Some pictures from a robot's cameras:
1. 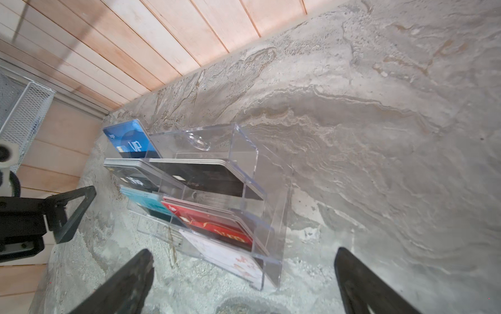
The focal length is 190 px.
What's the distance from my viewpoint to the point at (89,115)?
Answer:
Maybe 621 mm.
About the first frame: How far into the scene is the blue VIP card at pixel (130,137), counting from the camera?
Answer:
The depth is 182 mm.
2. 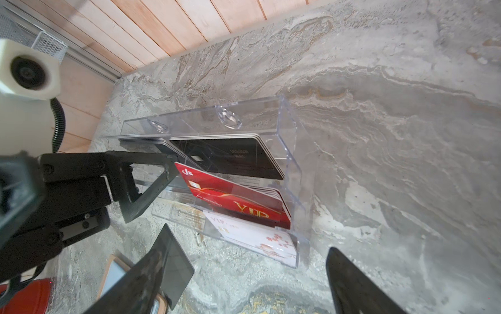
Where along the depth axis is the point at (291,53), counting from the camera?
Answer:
The point at (291,53) sits about 240 mm away.
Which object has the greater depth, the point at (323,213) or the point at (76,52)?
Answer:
The point at (76,52) is the farther one.
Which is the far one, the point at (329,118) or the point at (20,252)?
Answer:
The point at (329,118), I'd say.
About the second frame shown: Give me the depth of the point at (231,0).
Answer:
About 300 mm.
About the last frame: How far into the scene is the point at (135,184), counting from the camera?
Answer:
It's about 180 mm away.
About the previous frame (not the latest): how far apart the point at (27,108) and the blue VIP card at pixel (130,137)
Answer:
It's about 500 mm.
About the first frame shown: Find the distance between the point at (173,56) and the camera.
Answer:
I'd say 386 mm.
